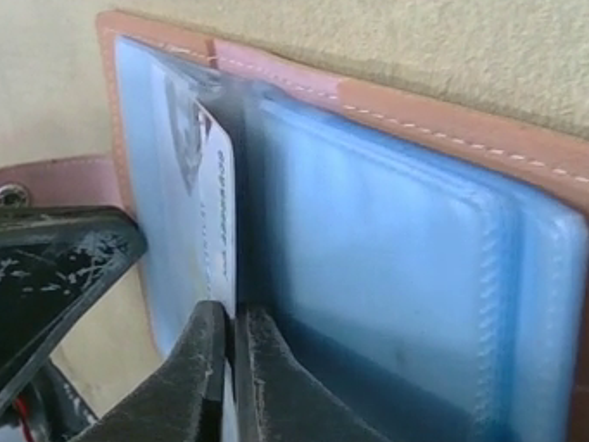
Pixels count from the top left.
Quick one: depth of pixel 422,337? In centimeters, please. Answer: About 11.0 centimeters from the camera.
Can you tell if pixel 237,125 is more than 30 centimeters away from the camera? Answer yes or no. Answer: No
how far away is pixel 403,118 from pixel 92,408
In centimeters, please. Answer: About 30.3 centimeters.
